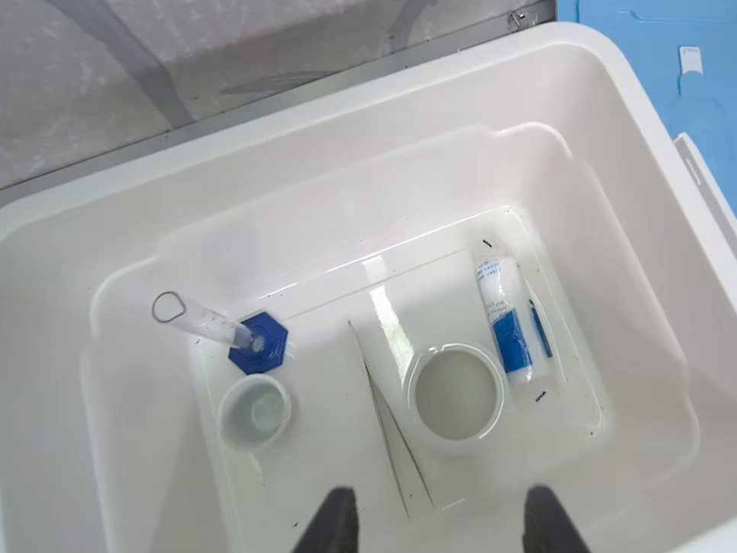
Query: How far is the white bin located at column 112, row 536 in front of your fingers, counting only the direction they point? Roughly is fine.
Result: 0.09 m.
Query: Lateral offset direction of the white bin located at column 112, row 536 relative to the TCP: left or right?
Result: Left.
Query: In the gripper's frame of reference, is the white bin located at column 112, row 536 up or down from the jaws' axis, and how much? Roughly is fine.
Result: Down: 0.14 m.
